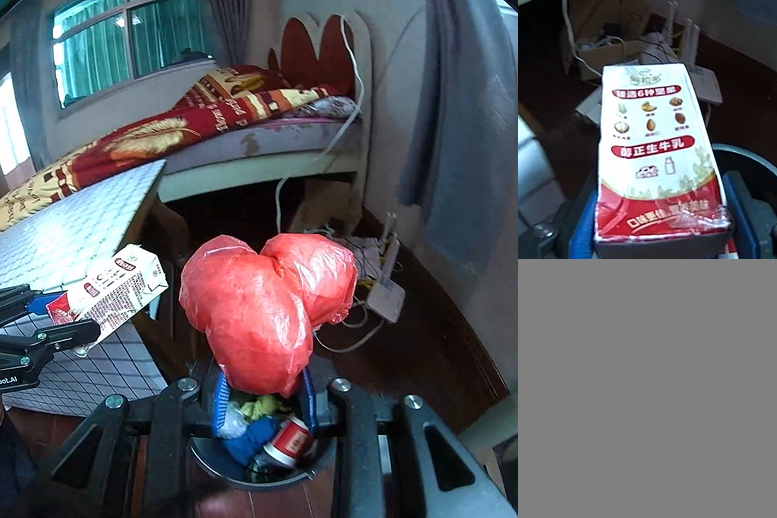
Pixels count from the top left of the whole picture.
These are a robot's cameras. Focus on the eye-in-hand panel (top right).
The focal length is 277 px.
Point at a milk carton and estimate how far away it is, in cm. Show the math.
Position in the image: (658, 156)
Edges: (598, 167), (716, 165)
Size in the image = sqrt((716 - 598)^2 + (167 - 165)^2) = 118 px
Actual size: about 4.9 cm
Depth = focal length * actual size / size in the image = 277 * 4.9 / 118 = 11.5 cm
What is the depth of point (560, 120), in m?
0.734
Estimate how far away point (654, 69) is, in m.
0.160
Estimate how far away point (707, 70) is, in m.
0.889
